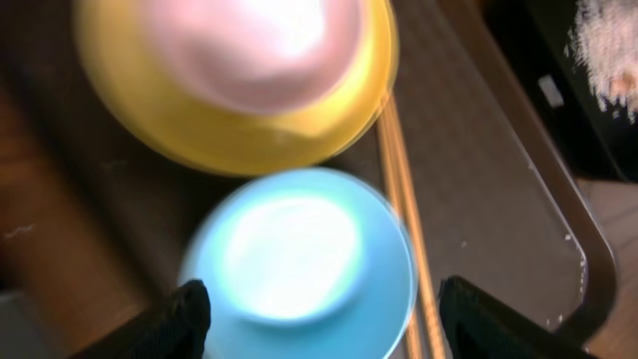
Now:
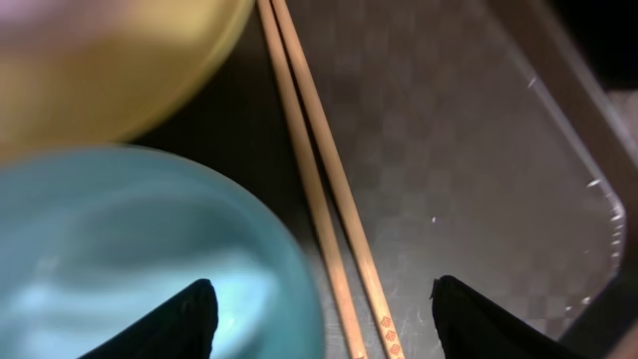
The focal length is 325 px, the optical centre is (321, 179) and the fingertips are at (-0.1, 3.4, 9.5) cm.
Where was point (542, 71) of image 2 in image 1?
[536, 162]
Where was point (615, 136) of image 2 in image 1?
[583, 207]
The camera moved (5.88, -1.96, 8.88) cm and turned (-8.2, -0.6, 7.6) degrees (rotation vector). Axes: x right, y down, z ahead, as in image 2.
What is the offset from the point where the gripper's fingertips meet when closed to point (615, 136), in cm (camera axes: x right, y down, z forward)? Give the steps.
Match in image 1: (583, 207)
Lens distortion: small
With the camera's turn undone = (583, 207) rotated by (8.2, 0.6, -7.6) degrees = (588, 125)
Shift in x = 588 − 615 = -27 px
Pixels from centre = 588 − 321 = 267 px
Depth = (focal length × move right − pixels from centre × move ahead) ÷ shift = (325 × 5.88 − 267 × 8.88) ÷ (-27) = (1911 − 2370.96) ÷ (-27) = -459.96 ÷ (-27) = 17.0 cm
Right of the camera ≈ 15.6 cm
Down from the camera ≈ -2.3 cm
Offset = (right, down, depth) − fingertips = (15.6, -2.3, 17.0) − (-0.1, 3.4, 9.5) = (15.7, -5.7, 7.5) cm
Would the fingertips close on that exact spot? no
